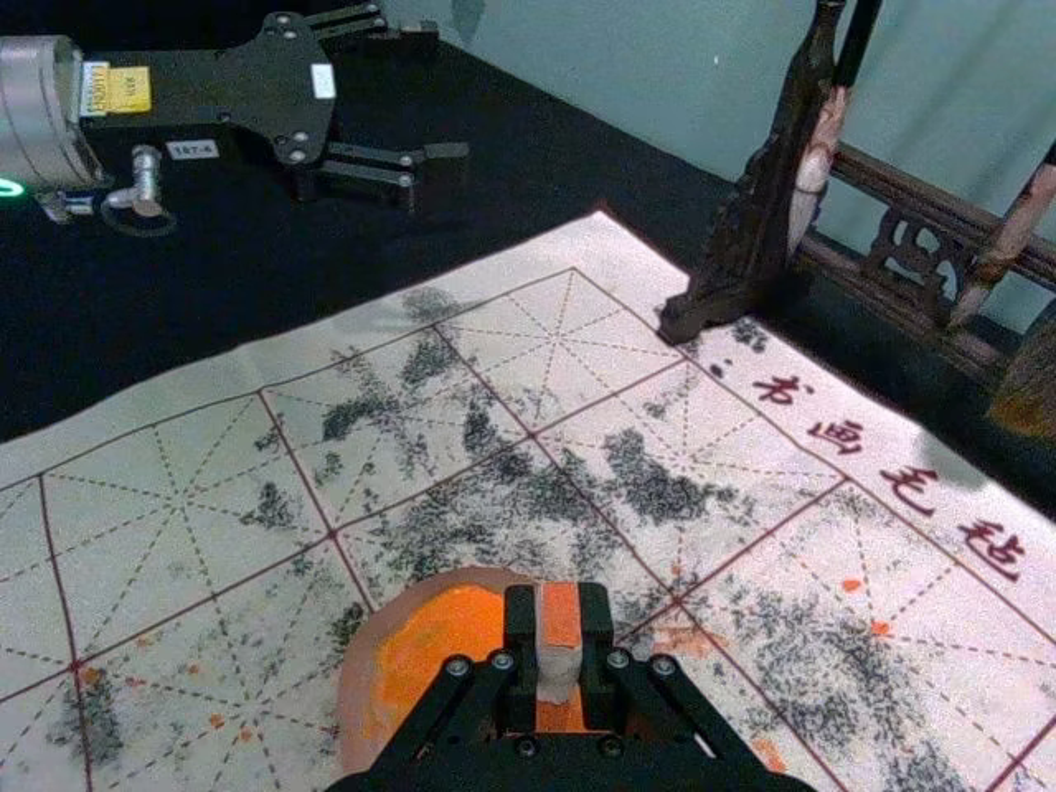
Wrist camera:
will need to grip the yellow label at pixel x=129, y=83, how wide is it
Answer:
0.6in
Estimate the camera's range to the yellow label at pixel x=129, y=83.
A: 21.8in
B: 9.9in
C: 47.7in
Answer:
B: 9.9in
